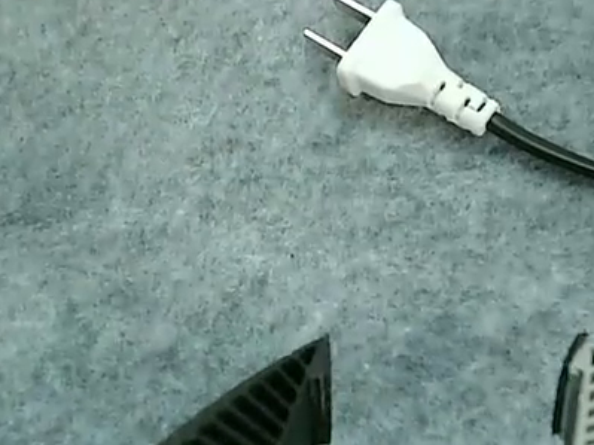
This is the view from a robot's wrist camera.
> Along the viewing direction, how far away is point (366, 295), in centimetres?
16.0 centimetres, roughly.
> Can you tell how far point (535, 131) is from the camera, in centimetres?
It's about 16.0 centimetres away.
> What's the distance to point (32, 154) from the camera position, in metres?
Close to 0.201 metres.
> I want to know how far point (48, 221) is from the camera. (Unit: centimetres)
Point (48, 221) sits about 19.3 centimetres away.
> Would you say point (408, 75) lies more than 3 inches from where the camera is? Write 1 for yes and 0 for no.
1
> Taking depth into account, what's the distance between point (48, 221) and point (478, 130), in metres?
Straight line: 0.118 metres.
